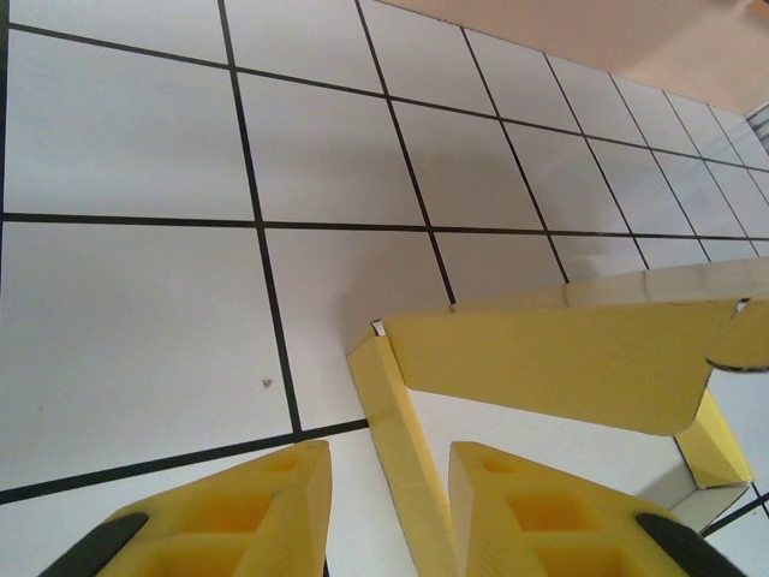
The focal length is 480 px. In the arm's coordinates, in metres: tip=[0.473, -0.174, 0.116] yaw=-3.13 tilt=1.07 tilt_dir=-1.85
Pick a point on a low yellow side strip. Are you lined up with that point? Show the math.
Low yellow side strip: at (391, 409)
Spot straight below the gripper: (256, 512)
Error right in the image ~ 0.043 m
Error up in the image ~ 0.037 m
Image right, in the arm's axes = (cos(yaw), sin(yaw)) = (cos(-3.13), sin(-3.13)) = (-1.000, -0.012)
Image up, in the arm's axes = (-sin(yaw), cos(yaw)) = (0.012, -1.000)
Move = error right * image right + error up * image up = 0.043 * (-1.000, -0.012) + 0.037 * (0.012, -1.000) = (-0.043, -0.038) m
New position = tip + move = (0.473, -0.174) + (-0.043, -0.038) = (0.430, -0.212) m
Length of the move = sqrt((-0.043)**2 + (-0.038)**2) = 0.057 m
Lined up (within 0.02 m)? 0.057 >= 0.02, so no
